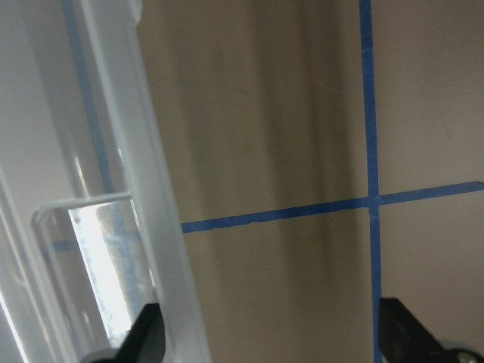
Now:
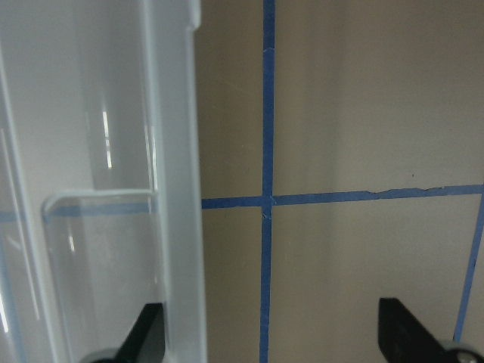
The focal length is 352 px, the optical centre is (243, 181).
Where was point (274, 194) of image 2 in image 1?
[380, 194]
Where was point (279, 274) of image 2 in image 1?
[390, 274]
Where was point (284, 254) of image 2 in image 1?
[394, 254]
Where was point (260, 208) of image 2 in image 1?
[367, 209]
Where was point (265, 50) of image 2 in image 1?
[363, 50]
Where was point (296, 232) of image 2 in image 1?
[406, 230]
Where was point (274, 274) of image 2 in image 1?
[385, 275]
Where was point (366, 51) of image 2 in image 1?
[467, 37]
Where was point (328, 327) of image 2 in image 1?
[444, 327]
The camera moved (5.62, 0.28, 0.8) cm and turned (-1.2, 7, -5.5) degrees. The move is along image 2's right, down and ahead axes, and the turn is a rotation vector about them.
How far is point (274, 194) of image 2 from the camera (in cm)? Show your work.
In image 1: (380, 194)
Lens distortion: small
Without the rotation = (380, 194) rotated by (1.2, -7, 5.5) degrees = (331, 197)
Shift in x = 331 - 274 = 57 px
Pixels from centre = 331 - 243 = 88 px
Depth = (focal length * move right - pixels from centre * move ahead) / shift = (352 * 5.62 - 88 * 0.8) / 57 = (1978.24 - 70.4) / 57 = 1907.84 / 57 = 33.5 cm
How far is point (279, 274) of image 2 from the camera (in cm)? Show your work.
In image 1: (390, 274)
Lens distortion: small
Without the rotation = (390, 274) rotated by (1.2, -7, 5.5) degrees = (332, 274)
Shift in x = 332 - 279 = 53 px
Pixels from centre = 332 - 243 = 89 px
Depth = (focal length * move right - pixels from centre * move ahead) / shift = (352 * 5.62 - 89 * 0.8) / 53 = (1978.24 - 71.2) / 53 = 1907.04 / 53 = 36.0 cm
